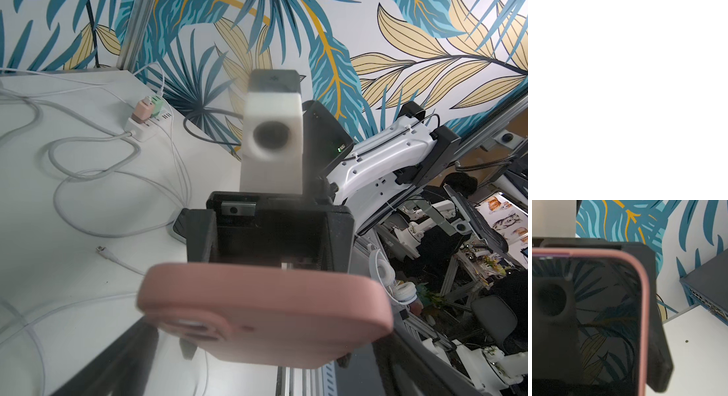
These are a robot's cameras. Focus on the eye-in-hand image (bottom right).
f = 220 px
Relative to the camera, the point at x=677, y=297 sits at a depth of 66.8 centimeters.
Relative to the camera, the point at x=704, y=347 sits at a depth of 47.8 centimeters.
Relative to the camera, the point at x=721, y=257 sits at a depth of 61.3 centimeters.
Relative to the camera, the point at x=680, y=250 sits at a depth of 62.7 centimeters.
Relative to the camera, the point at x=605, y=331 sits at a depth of 8.2 centimeters.
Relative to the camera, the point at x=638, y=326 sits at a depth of 8.6 centimeters.
